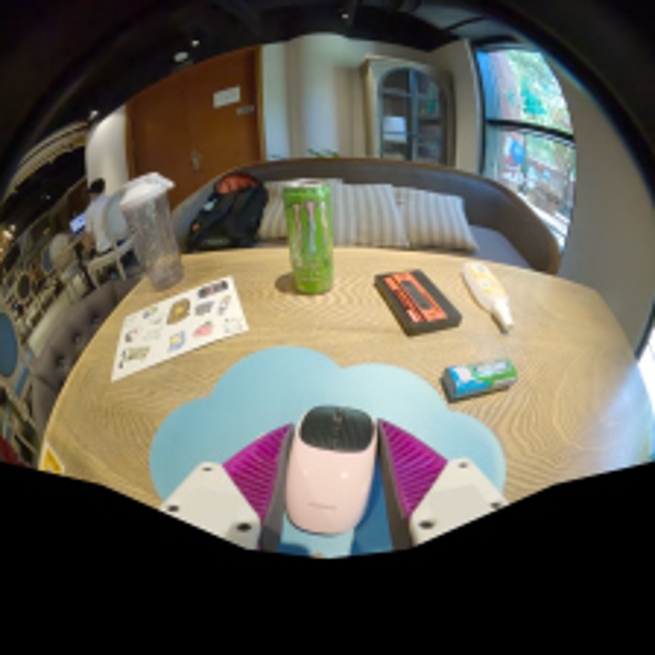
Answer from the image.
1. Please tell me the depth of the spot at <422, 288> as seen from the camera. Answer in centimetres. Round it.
approximately 34 centimetres
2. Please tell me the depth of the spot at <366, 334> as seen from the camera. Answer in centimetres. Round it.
approximately 29 centimetres
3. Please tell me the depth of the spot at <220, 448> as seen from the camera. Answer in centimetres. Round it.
approximately 19 centimetres
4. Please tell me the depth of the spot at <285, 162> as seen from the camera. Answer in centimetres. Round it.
approximately 125 centimetres
